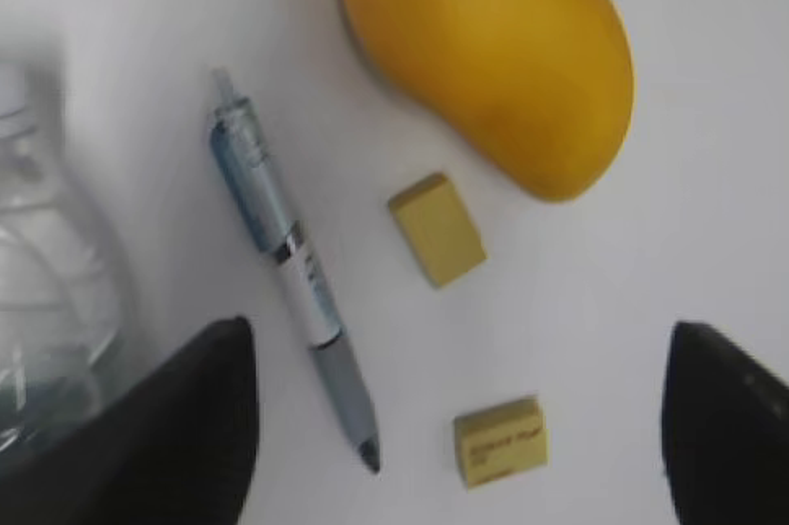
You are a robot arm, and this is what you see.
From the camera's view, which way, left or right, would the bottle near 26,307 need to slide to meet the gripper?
right
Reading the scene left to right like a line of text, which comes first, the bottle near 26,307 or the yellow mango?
the bottle
